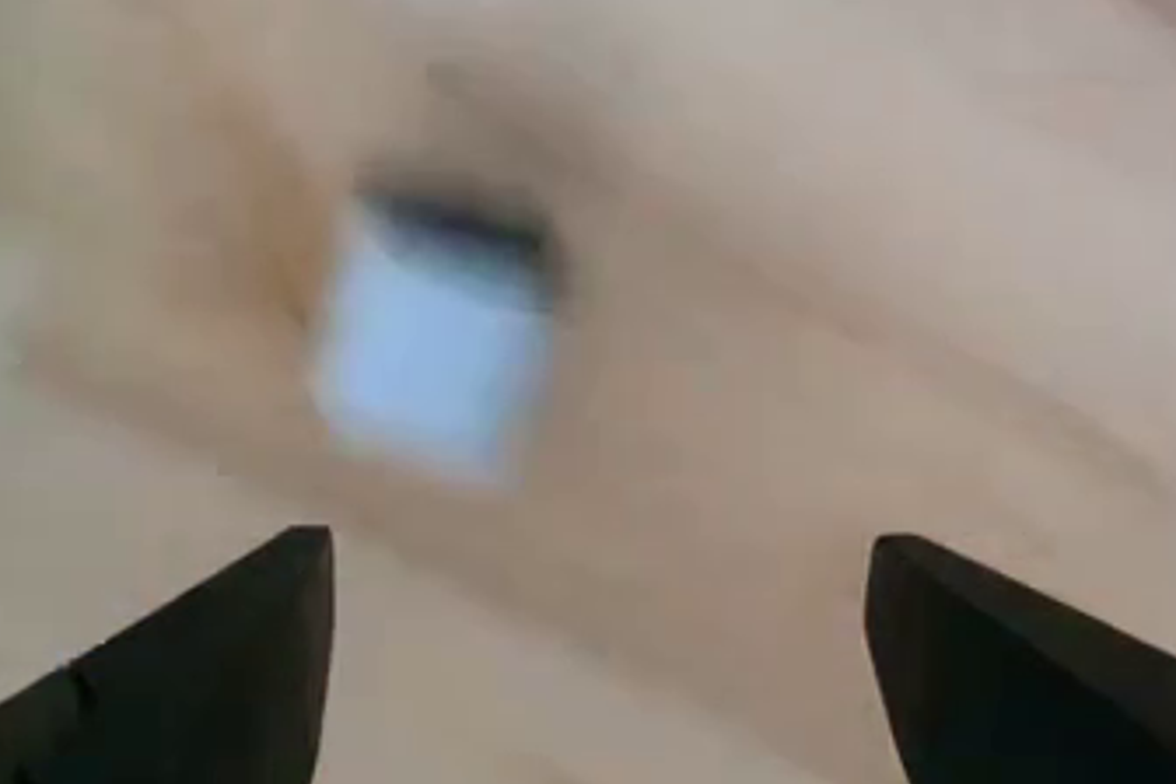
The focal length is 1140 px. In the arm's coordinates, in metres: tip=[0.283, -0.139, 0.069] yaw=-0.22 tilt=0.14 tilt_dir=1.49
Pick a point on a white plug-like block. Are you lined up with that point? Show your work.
White plug-like block: at (439, 302)
Where the gripper would land: (576, 394)
Error right in the picture ≈ -0.020 m
Error up in the picture ≈ 0.019 m
Picture right, in the arm's axes = (cos(yaw), sin(yaw)) = (cos(-0.22), sin(-0.22)) = (0.976, -0.218)
Picture up, in the arm's axes = (-sin(yaw), cos(yaw)) = (0.218, 0.976)
Move = error right × picture right + error up × picture up = -0.020 × (0.976, -0.218) + 0.019 × (0.218, 0.976) = (-0.015, 0.023) m
Target = tip + move = (0.283, -0.139) + (-0.015, 0.023) = (0.268, -0.116) m
Length of the move = √((-0.015)² + 0.023²) = 0.027 m
Lined up (within 0.02 m)? 0.027 ≥ 0.02, so no
